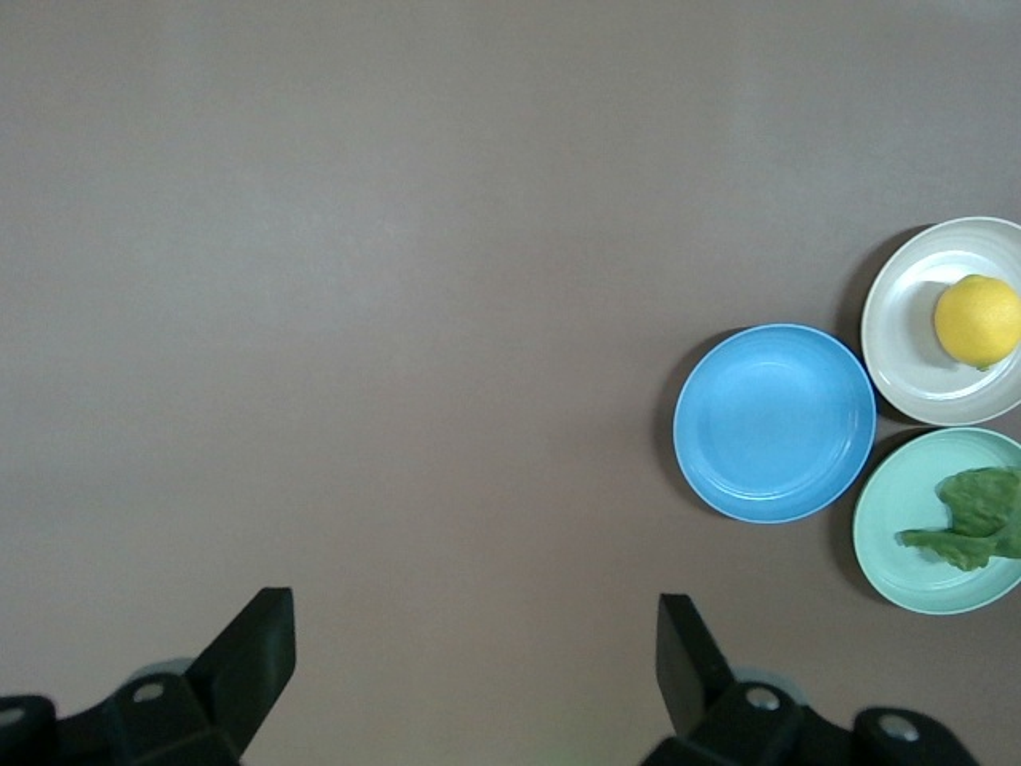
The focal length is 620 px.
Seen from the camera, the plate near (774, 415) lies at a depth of 610 mm.
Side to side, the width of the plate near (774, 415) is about 199 mm.
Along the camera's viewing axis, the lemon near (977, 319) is 541 mm out.
